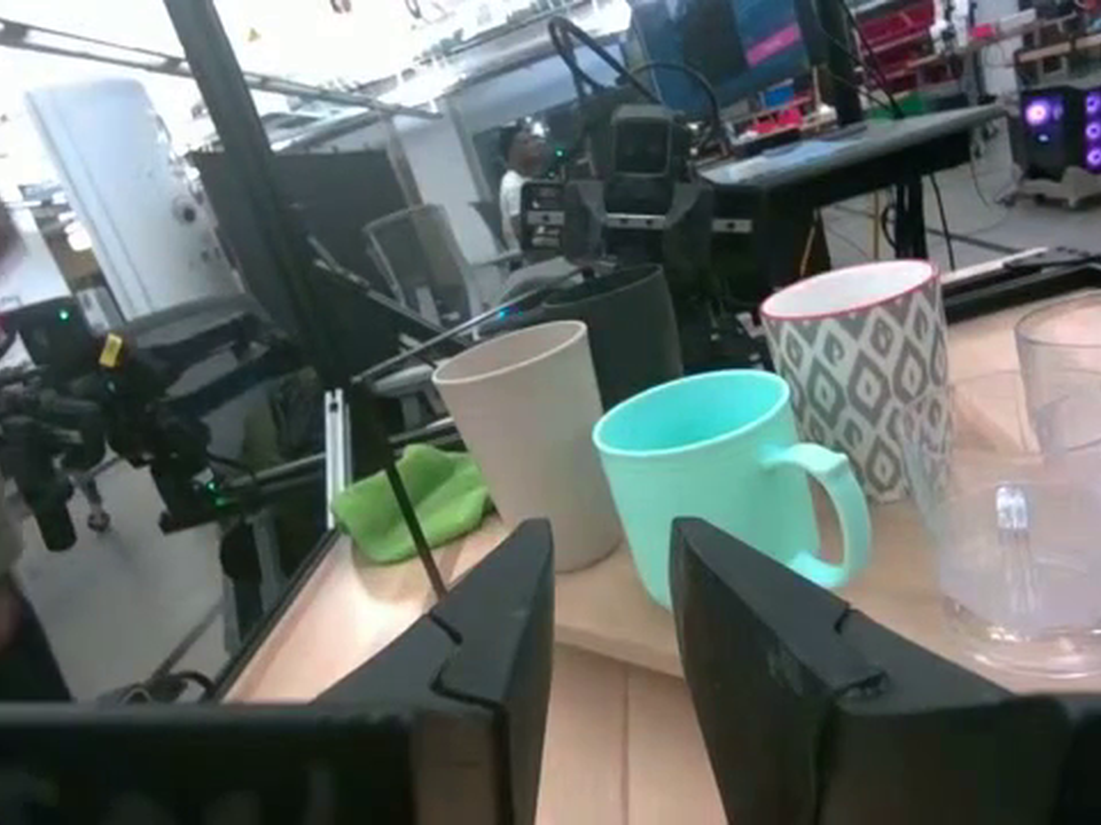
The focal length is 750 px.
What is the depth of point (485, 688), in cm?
5.9
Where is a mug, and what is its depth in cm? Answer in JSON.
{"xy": [707, 457], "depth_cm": 28.5}
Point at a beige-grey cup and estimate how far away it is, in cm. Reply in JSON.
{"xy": [519, 386], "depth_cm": 36.1}
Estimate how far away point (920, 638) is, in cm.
28.2
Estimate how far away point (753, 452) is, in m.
0.286
